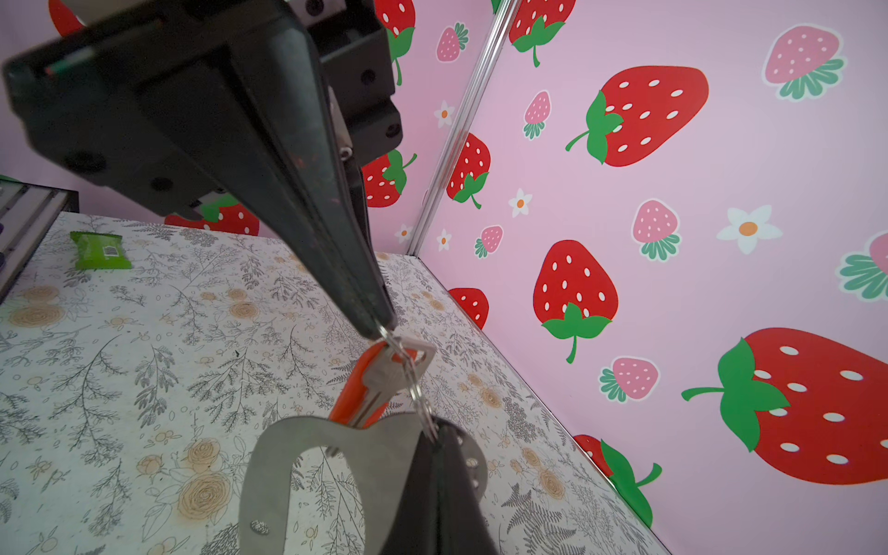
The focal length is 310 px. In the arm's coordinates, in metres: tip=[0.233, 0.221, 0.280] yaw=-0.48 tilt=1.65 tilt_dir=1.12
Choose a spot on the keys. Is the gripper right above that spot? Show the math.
Keys: at (379, 376)
Going straight down, the gripper lands: below the picture
Gap right in the picture ≈ -0.022 m
Gap up in the picture ≈ 0.012 m
Picture right, in the arm's axes = (cos(yaw), sin(yaw)) = (cos(-0.48), sin(-0.48)) = (0.887, -0.462)
Picture up, in the arm's axes = (-sin(yaw), cos(yaw)) = (0.462, 0.887)
Move = gap right × picture right + gap up × picture up = -0.022 × (0.887, -0.462) + 0.012 × (0.462, 0.887) = (-0.014, 0.021) m
Goal = tip + move = (0.233, 0.221) + (-0.014, 0.021) = (0.219, 0.242) m
Length of the move = √((-0.014)² + 0.021²) = 0.025 m
Lined up (within 0.02 m)? 0.025 ≥ 0.02, so no
